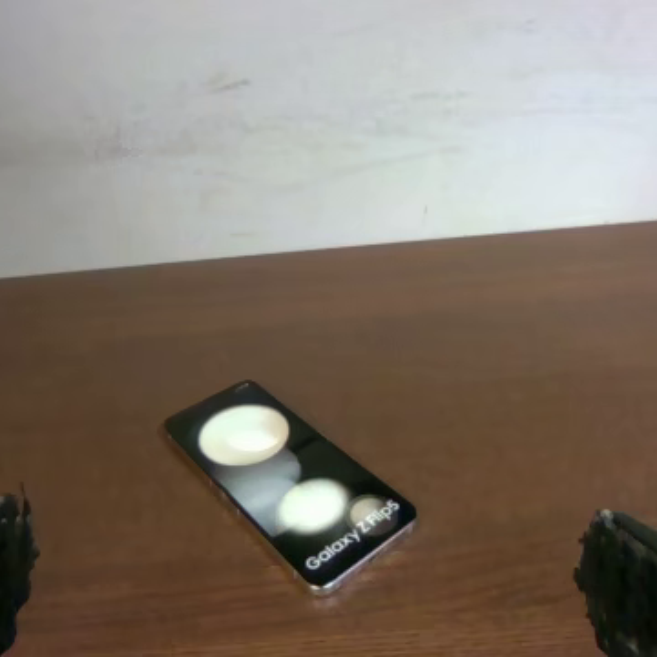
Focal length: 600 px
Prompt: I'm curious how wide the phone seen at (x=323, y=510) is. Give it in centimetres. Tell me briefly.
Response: 6.7 cm wide.

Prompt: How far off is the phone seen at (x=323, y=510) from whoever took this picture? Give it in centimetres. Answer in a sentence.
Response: I'd say 31.3 cm.

